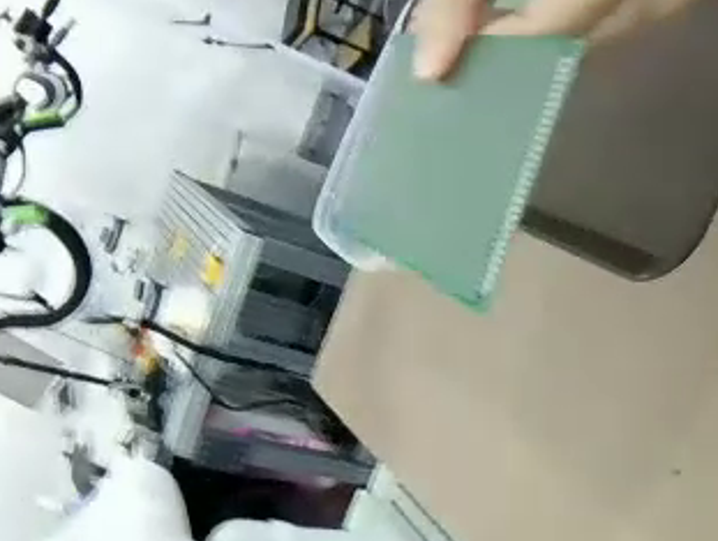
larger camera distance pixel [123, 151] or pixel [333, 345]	pixel [123, 151]
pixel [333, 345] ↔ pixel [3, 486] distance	2.79 m
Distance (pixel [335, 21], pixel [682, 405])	3.14 m
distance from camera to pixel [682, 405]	0.59 m
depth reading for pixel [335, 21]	3.49 m
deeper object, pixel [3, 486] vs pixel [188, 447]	pixel [3, 486]
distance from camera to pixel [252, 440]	2.24 m
